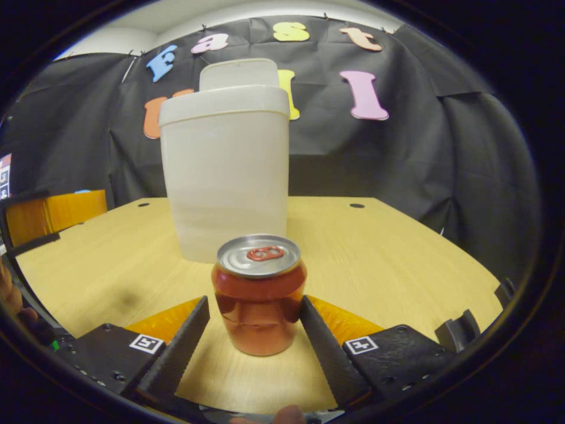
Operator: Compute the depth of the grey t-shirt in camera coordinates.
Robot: I'd need a view that shows the grey t-shirt, and this one doesn't.
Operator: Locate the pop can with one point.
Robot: (259,292)
